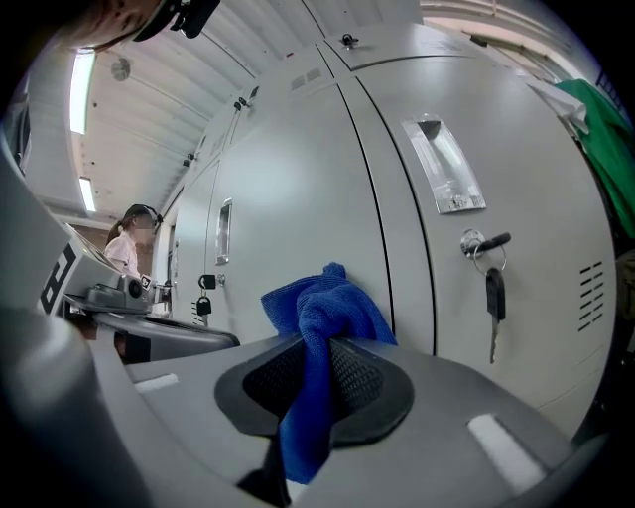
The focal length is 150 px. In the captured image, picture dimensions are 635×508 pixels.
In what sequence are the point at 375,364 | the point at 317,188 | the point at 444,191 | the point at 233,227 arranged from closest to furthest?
the point at 375,364, the point at 444,191, the point at 317,188, the point at 233,227

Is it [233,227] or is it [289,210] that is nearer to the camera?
[289,210]

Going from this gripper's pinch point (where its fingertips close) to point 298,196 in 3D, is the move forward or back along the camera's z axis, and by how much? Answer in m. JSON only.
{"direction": "forward", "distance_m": 0.047}

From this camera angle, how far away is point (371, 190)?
119 millimetres

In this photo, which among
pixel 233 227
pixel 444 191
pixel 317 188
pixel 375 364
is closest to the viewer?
pixel 375 364

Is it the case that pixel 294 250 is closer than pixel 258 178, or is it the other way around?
pixel 294 250

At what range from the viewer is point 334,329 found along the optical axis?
95 millimetres

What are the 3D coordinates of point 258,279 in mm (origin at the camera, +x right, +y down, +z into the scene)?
(-69, 27, 166)

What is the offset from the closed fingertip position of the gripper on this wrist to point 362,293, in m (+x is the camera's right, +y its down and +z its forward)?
(0.040, -0.025, 0.000)

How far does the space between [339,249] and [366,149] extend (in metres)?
0.102

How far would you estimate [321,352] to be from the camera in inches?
3.50

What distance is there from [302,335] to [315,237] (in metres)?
0.084

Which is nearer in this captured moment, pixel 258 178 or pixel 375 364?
pixel 375 364

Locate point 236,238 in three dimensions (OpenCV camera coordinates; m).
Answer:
(-0.115, -0.024, 0.196)

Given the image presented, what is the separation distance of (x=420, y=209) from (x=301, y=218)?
0.107m

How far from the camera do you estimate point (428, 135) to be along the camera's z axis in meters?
0.096

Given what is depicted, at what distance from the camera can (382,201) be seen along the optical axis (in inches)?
4.46

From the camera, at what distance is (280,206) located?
0.538ft

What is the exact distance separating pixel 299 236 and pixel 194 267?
267 millimetres

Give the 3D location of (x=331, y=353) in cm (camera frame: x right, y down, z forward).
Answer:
(0.9, 6.6, 9.0)

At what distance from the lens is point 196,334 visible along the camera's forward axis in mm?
79

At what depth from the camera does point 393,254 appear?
0.346ft

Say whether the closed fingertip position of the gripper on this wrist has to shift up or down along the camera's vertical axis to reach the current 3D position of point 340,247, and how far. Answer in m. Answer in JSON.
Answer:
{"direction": "up", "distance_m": 0.060}

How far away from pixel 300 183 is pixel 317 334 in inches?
5.83

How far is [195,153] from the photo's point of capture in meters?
0.425

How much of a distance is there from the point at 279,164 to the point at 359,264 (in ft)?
0.539

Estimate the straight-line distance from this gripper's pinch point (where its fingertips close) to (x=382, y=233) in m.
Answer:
0.091
